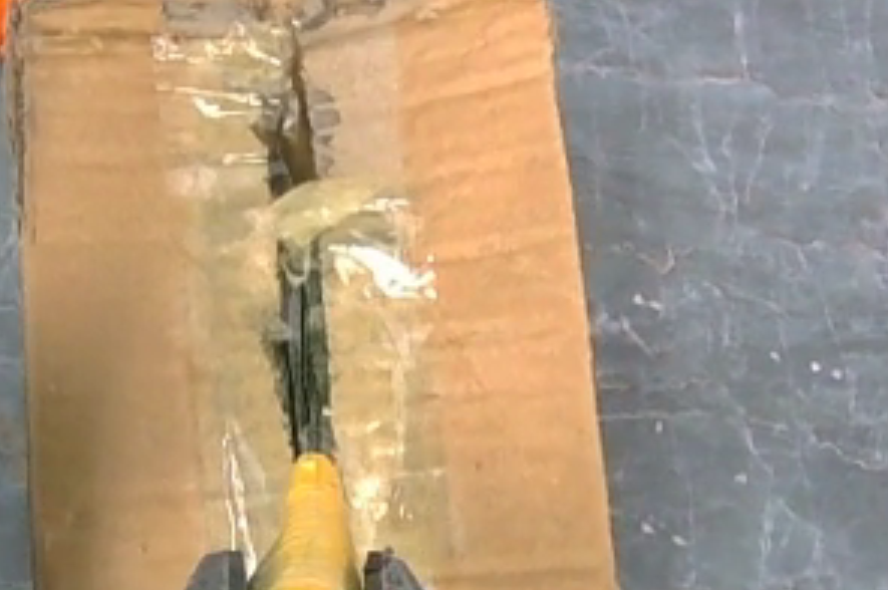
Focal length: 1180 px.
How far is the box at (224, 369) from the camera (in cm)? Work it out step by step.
True size ≈ 11.6 cm
Edge pixels: (29, 391), (586, 331)
Apparent size = √((586 - 29)² + (391 - 331)²) = 560 px
Depth = focal length × true size / apparent size = 1180 × 11.6 / 560 = 24.4 cm
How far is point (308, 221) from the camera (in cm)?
25.1
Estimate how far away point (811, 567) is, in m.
0.37
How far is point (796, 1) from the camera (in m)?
0.40
